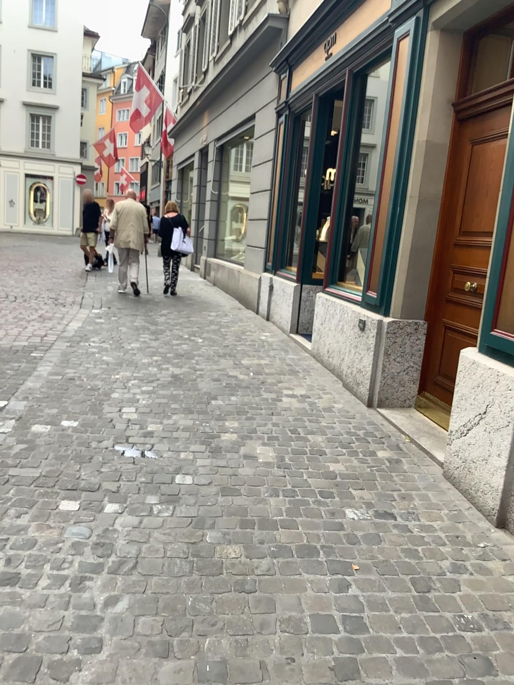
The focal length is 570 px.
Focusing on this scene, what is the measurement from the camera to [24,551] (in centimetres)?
216

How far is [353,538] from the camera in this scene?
8.09 feet

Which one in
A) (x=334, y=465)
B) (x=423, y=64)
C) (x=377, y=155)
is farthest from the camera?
(x=377, y=155)

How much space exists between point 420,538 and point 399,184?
2555mm

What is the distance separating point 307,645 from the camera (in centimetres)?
184

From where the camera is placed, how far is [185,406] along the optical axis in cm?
395

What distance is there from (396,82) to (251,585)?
3.55 metres

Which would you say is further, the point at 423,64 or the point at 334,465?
the point at 423,64

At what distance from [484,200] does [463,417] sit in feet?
4.72

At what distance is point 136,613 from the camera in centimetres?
191

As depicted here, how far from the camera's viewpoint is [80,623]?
6.04ft

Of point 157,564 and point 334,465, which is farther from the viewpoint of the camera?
point 334,465

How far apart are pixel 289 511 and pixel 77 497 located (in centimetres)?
97

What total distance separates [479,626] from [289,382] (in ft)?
9.31

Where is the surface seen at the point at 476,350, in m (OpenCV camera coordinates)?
(1.16, 0.08, 3.02)

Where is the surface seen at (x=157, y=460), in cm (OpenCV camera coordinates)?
(-53, 67, 308)

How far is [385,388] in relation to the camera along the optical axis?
13.9 ft

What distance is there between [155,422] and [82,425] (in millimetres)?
437

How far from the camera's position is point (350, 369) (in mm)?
4691

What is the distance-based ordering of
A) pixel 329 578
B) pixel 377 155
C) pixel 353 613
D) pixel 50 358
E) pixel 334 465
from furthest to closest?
pixel 50 358 > pixel 377 155 > pixel 334 465 > pixel 329 578 > pixel 353 613

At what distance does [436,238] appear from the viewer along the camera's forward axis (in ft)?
13.3

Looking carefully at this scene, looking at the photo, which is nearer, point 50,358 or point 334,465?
point 334,465

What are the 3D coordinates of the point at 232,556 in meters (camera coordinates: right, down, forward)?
(-0.09, 0.88, 2.26)
